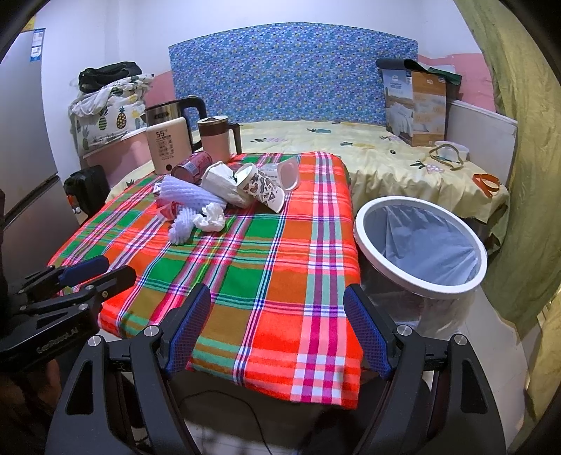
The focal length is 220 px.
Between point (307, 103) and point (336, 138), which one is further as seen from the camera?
point (307, 103)

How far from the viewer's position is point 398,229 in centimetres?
39.3

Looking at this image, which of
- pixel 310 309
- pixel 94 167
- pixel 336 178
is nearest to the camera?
pixel 310 309

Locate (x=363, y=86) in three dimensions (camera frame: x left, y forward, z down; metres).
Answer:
(-0.668, 1.231, -1.083)

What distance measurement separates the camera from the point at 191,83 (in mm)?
1320

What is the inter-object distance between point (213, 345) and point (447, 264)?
40.5 cm

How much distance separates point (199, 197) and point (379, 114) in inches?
63.88

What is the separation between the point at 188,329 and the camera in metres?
0.083

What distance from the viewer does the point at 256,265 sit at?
26.1 centimetres

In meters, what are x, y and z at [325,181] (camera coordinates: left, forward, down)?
(-0.111, 0.442, -0.108)

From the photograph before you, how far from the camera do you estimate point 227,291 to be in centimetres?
23.0

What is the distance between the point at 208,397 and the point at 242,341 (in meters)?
0.525

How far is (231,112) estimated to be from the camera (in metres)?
1.467

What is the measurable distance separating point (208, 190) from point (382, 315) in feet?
1.051

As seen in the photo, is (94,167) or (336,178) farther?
(94,167)

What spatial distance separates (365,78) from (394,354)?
5.746 feet

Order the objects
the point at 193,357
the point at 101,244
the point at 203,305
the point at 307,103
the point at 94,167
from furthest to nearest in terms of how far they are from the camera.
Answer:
the point at 307,103
the point at 94,167
the point at 101,244
the point at 193,357
the point at 203,305

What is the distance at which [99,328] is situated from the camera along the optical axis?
0.655 feet

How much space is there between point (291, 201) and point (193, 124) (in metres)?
1.580

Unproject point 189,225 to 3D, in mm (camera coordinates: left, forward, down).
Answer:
(123, 301, -10)

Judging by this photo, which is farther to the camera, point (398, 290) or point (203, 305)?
point (398, 290)

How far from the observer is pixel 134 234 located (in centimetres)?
33.4

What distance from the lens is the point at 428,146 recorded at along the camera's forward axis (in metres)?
1.057
